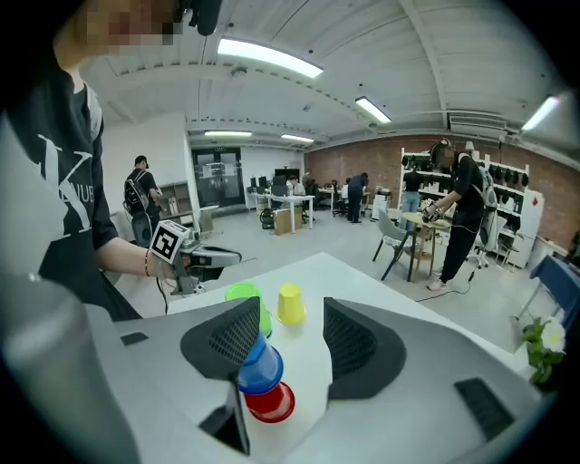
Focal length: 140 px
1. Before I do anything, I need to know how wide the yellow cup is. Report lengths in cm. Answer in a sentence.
A grasp on the yellow cup requires a jaw opening of about 5.5 cm.
